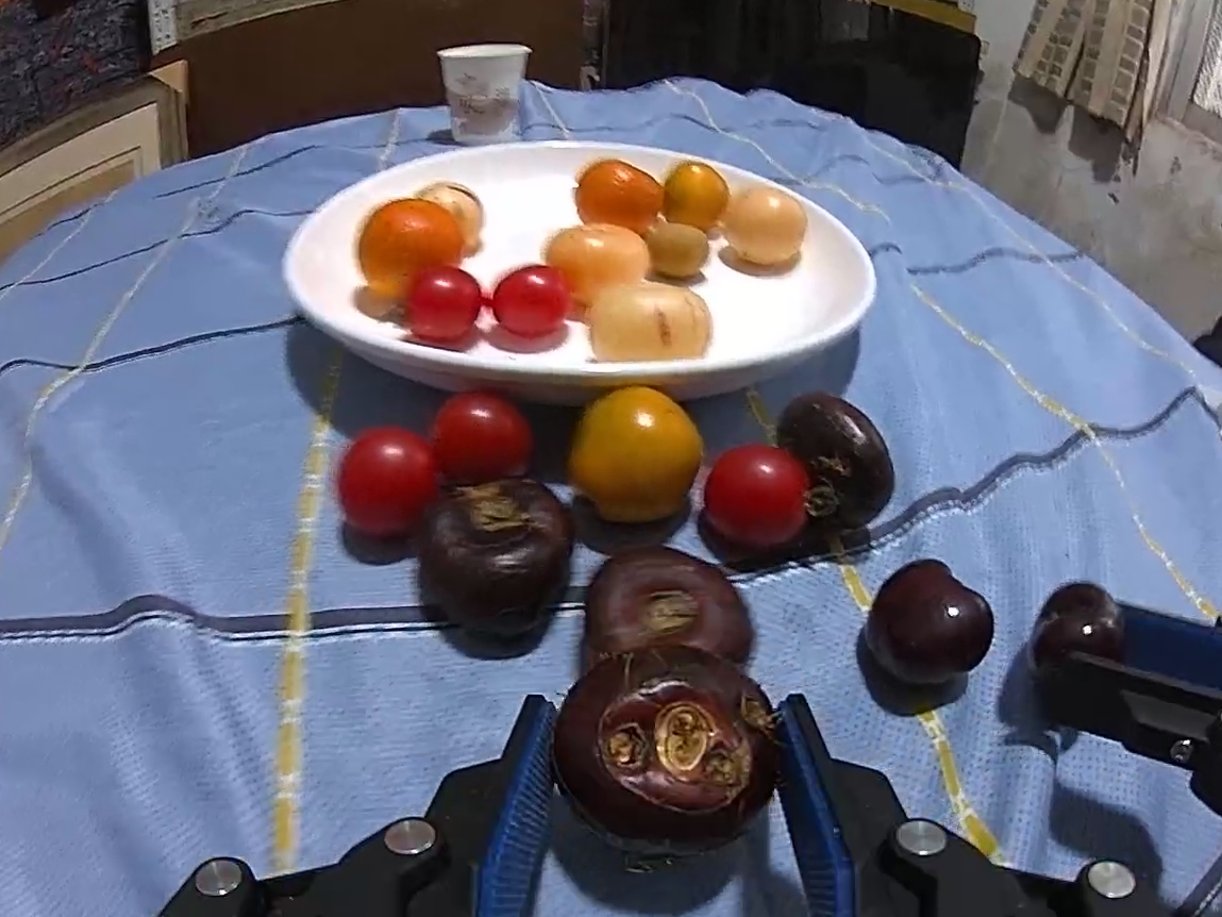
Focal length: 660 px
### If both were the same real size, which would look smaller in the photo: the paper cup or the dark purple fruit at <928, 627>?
The paper cup

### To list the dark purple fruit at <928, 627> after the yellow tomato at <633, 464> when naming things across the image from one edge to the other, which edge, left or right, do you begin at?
Left

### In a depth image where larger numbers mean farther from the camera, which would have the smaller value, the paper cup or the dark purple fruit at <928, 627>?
The dark purple fruit

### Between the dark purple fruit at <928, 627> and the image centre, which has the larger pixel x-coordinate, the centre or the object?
The object

